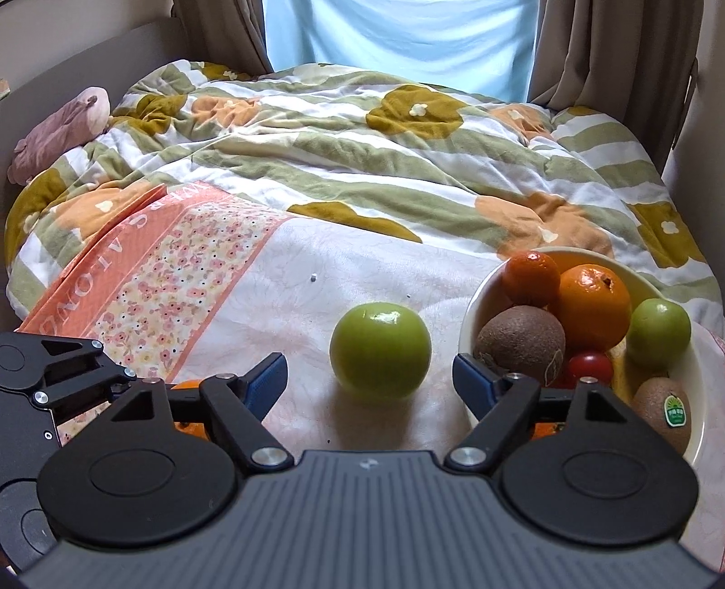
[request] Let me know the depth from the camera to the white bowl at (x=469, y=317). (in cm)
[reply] 18.6 cm.
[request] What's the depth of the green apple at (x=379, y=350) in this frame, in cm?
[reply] 16.5 cm.
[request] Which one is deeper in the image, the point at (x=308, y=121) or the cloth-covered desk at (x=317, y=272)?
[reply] The point at (x=308, y=121).
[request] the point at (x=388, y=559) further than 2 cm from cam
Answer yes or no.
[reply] Yes.
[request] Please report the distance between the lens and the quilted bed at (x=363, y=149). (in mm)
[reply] 709 mm.
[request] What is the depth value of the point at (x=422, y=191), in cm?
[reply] 60.1 cm.
